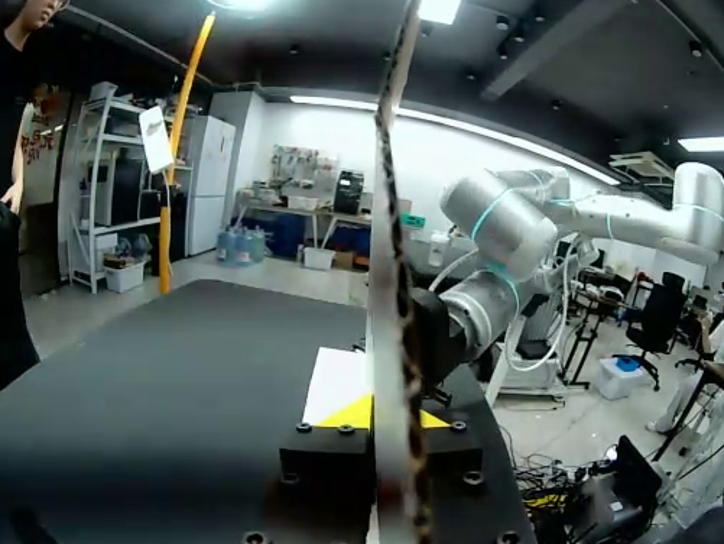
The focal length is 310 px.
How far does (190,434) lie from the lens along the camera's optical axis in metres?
0.259

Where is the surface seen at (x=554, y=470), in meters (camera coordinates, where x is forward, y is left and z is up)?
(0.988, -0.885, -0.926)

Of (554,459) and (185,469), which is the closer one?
(185,469)

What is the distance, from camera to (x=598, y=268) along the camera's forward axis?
177.72 inches

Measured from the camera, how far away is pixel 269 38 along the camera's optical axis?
321.1 centimetres

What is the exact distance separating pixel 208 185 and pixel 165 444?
167.50 inches

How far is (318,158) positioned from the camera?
473.9cm

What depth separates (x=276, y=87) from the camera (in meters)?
4.151

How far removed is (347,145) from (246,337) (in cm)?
472.9

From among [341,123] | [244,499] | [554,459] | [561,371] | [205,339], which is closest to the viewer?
[244,499]

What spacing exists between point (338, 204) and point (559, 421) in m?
3.877

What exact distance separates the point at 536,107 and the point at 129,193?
18.676ft

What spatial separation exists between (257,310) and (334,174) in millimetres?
4459

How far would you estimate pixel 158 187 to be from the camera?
2992 mm

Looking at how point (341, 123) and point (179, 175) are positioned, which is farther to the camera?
point (341, 123)

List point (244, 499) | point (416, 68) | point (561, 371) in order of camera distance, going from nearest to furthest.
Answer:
point (244, 499) < point (561, 371) < point (416, 68)

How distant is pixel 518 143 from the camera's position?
429.5 centimetres

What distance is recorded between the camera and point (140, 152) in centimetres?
252.6

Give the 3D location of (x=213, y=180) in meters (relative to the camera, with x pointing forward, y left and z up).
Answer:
(3.835, 2.117, 1.310)

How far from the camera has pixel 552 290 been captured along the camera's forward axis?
65.45 inches

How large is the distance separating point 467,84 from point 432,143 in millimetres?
1167

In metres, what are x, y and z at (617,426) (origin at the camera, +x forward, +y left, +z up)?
(1.318, -1.719, -1.031)

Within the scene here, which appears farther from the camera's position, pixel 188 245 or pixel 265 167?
pixel 265 167
